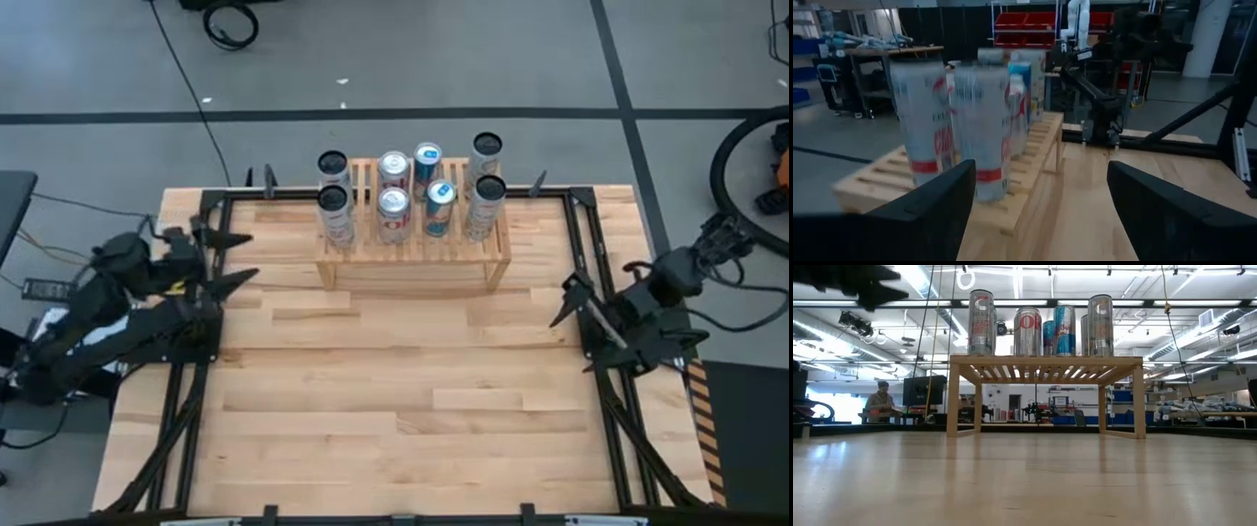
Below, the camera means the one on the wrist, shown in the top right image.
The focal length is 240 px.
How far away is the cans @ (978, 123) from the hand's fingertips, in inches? 5.8 in from the fingertips.
